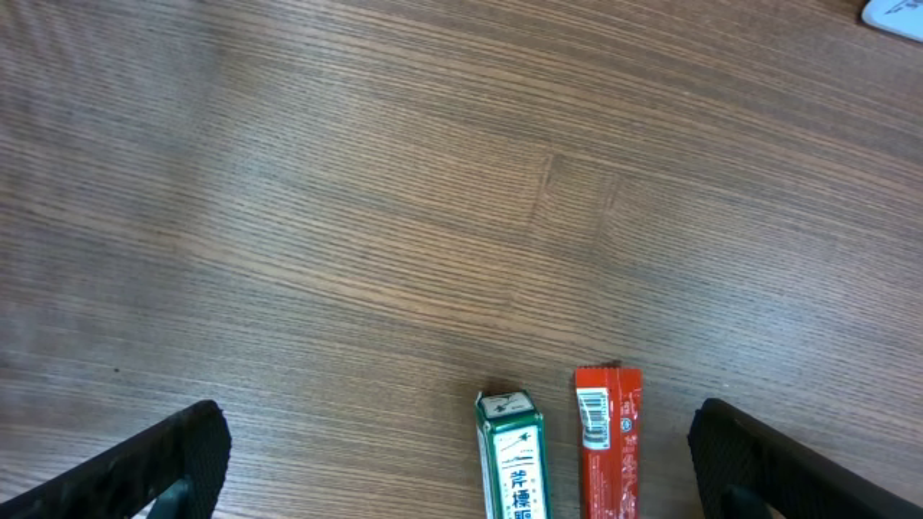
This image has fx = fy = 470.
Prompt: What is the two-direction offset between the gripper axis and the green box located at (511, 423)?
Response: It's 2.4 centimeters to the right and 9.5 centimeters down.

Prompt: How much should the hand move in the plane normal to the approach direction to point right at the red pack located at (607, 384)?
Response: The in-plane displacement from the gripper axis to the red pack located at (607, 384) amounts to 7.7 centimeters to the right and 9.5 centimeters down.

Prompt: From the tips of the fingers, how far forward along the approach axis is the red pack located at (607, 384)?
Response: Roughly 12.3 centimeters.

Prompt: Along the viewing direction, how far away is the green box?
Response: I'd say 22.2 centimeters.

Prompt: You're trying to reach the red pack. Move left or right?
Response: It's right for the red pack.

